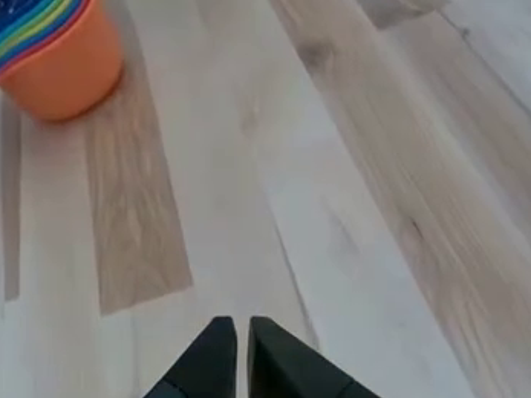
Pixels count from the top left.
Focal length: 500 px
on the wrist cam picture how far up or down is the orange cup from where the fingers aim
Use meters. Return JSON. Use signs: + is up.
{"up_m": 0.050}
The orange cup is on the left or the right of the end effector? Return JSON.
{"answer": "left"}
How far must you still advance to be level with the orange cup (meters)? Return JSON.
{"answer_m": 0.203}
